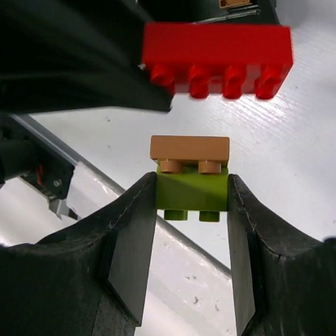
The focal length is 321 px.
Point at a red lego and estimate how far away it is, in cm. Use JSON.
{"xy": [218, 52], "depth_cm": 13.1}
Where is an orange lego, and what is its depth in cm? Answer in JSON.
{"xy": [190, 149], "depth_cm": 12.6}
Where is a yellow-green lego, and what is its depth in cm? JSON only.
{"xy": [191, 191], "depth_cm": 13.4}
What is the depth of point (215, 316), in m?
0.433
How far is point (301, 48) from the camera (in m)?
0.297
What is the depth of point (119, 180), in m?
0.461
